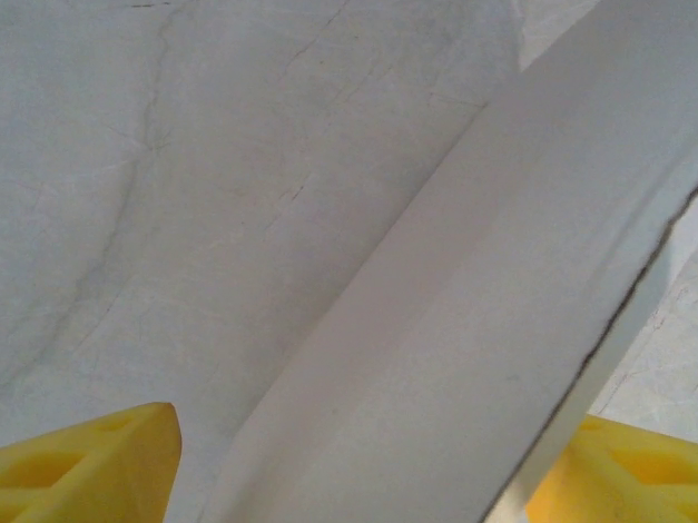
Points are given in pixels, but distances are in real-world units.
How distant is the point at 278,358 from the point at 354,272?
0.174 ft

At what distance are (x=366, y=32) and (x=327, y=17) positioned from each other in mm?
20

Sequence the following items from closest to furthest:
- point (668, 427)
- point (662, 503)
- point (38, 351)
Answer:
1. point (662, 503)
2. point (38, 351)
3. point (668, 427)

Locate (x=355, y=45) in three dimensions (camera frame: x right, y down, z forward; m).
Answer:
(0.003, -0.104, 0.210)

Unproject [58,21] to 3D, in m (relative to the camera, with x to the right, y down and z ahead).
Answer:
(-0.135, -0.112, 0.199)

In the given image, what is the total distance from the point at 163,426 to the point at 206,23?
19.1cm

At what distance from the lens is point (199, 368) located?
19.7 cm

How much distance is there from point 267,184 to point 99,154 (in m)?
0.079

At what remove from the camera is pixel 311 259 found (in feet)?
0.668

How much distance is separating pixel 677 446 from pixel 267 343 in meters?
0.158

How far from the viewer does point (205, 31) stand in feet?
0.671

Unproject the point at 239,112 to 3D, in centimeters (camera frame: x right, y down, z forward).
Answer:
(-5.1, -7.0, 20.4)

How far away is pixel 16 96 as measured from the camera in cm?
19.6

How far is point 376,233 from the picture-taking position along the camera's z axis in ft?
0.677

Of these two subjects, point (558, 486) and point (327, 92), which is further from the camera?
point (327, 92)

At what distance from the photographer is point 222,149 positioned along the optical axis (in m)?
0.203

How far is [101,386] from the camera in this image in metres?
0.194

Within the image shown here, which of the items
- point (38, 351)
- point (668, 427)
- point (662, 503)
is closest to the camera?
point (662, 503)

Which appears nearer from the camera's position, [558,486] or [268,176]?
[558,486]

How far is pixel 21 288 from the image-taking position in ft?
0.632

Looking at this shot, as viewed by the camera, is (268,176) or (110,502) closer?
(110,502)

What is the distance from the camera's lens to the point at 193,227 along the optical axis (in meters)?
0.200

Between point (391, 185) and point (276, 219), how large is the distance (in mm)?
56
